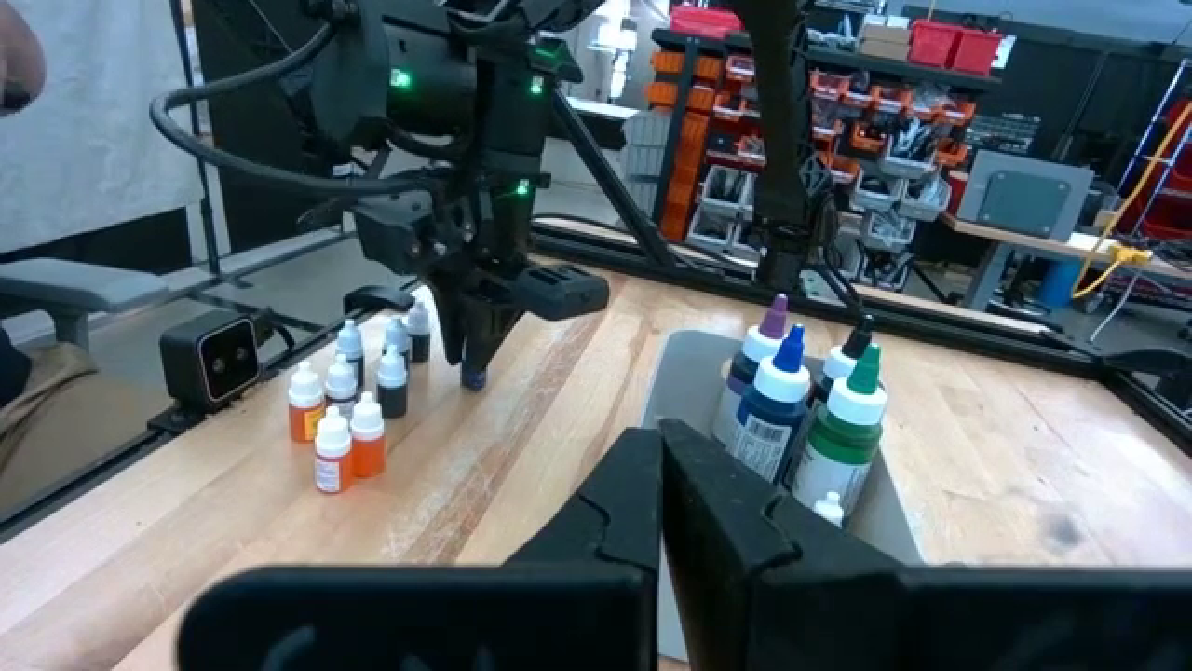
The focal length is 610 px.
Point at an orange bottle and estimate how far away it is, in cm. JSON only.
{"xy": [365, 412], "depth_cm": 32.9}
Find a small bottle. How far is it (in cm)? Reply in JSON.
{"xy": [308, 403], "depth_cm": 34.8}
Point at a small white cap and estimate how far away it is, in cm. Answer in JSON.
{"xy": [332, 438], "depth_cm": 31.4}
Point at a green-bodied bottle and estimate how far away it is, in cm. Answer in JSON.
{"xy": [846, 422], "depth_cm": 30.9}
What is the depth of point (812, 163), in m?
0.631
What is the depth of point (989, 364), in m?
0.653
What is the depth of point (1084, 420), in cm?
56.3
